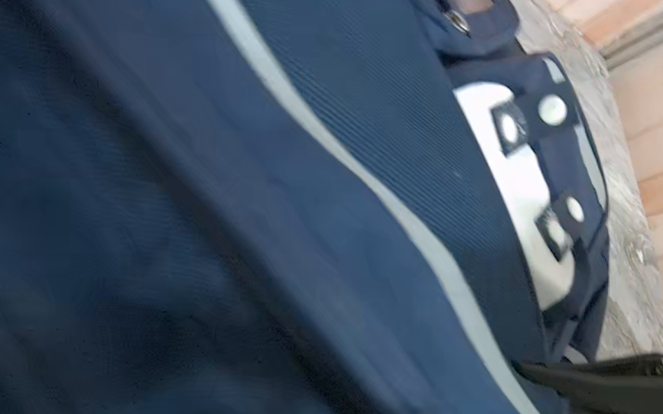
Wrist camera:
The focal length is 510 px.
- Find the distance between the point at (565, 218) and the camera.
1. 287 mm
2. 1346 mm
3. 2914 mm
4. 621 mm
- 1. 287 mm
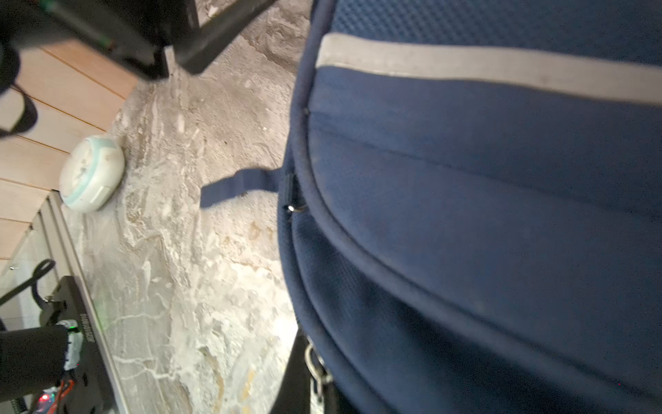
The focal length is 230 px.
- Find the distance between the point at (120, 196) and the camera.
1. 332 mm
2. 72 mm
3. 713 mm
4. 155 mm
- 1. 332 mm
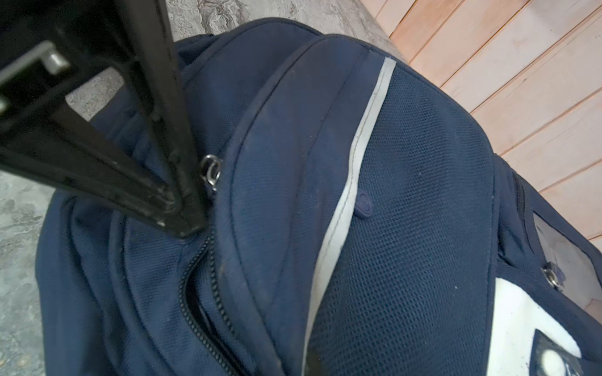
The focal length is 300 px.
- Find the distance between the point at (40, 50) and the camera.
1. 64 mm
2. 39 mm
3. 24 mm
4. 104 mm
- 1. 64 mm
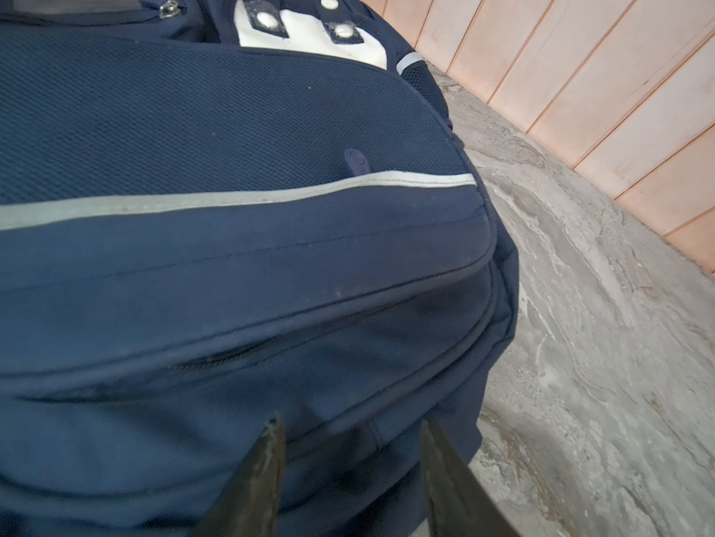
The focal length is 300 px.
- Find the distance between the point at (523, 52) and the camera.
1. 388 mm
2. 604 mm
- 1. 388 mm
